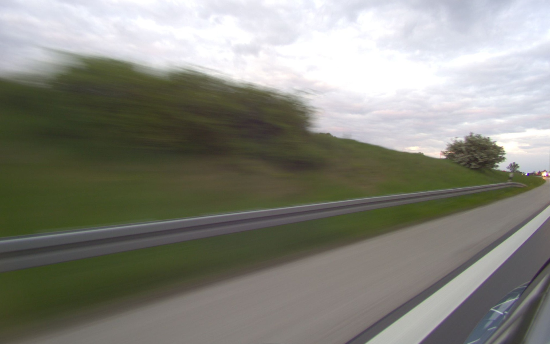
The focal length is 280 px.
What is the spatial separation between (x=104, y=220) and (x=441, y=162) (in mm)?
29798

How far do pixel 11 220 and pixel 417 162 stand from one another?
82.6 feet

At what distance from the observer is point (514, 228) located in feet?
23.9

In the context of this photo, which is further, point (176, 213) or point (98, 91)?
point (98, 91)

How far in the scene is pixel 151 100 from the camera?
998cm

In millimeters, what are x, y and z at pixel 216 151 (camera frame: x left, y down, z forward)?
(2151, -648, 11234)

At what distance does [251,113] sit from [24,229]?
10.2 m

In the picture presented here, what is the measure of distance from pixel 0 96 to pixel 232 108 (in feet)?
24.5

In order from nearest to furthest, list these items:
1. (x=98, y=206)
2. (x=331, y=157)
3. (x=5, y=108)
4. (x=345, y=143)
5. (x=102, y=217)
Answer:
(x=102, y=217) → (x=98, y=206) → (x=5, y=108) → (x=331, y=157) → (x=345, y=143)

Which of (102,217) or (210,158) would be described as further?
(210,158)

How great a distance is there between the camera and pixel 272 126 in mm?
13714

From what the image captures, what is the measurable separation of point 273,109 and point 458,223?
28.2 ft

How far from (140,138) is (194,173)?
2.10m

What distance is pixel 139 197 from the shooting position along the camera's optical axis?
6798mm

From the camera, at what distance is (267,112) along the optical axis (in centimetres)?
1342

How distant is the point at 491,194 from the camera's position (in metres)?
15.4

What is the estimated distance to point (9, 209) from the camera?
5.24 m

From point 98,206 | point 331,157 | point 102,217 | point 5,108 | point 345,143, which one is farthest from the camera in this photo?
point 345,143

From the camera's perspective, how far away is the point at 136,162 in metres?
8.36

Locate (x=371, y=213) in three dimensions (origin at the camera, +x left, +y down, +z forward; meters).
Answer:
(-2.84, 1.21, 8.05)

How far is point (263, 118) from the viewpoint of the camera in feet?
42.8

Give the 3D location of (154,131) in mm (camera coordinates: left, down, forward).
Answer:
(3780, -1166, 9216)
